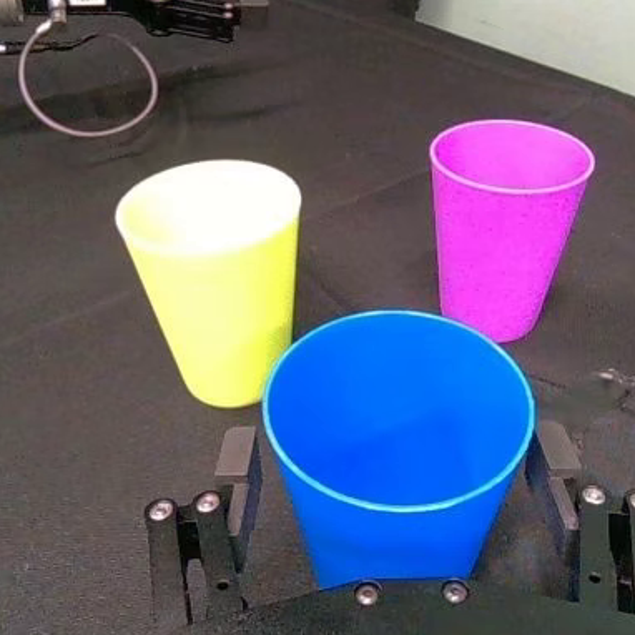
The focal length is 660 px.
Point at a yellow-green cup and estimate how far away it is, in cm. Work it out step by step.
Pixel: (206, 230)
Edges: (208, 162), (208, 403)
Span in pixels = 403 − 162 = 241 px
Real span ≈ 9.4 cm
Distance from the camera = focal length × real span / span in pixels = 660 × 9.4 / 241 = 25.7 cm
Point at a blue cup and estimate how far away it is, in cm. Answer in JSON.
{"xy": [399, 414], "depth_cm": 19.5}
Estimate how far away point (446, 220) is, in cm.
26.1
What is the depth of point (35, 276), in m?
0.33
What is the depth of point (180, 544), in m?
0.15
